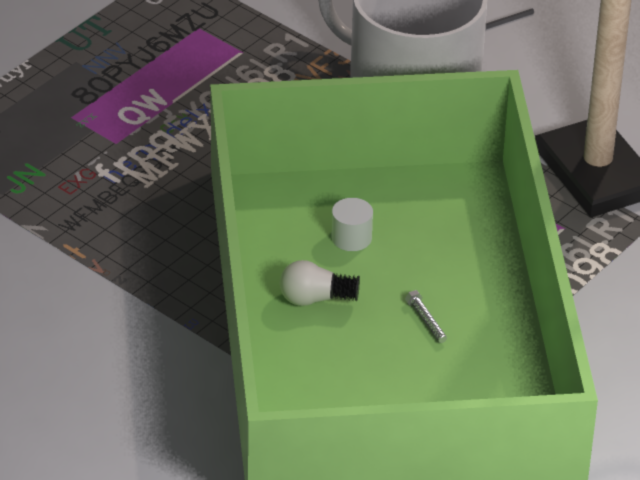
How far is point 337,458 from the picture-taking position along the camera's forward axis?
63.45 inches

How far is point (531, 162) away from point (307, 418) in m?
0.26

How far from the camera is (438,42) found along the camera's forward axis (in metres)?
1.84

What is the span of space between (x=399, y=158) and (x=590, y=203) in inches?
5.16

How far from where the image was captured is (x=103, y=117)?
6.212 feet

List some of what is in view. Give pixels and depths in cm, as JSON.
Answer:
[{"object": "cap", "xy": [352, 224], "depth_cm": 178.0}, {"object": "bolt", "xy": [425, 315], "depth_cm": 174.4}]

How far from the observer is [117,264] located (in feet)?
5.86

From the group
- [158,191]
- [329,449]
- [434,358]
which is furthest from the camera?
[158,191]

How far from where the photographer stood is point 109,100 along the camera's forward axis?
6.256 feet

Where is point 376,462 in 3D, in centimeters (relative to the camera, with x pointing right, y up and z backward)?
(3.3, -12.8, -161.7)

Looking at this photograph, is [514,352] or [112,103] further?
[112,103]

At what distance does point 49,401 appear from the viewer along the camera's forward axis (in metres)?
1.70

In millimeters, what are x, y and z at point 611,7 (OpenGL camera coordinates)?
(182, 145, -1756)

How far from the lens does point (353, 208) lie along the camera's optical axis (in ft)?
5.88

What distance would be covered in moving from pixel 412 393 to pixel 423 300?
0.08 metres

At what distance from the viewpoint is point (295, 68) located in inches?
76.22

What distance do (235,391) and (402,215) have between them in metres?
0.19
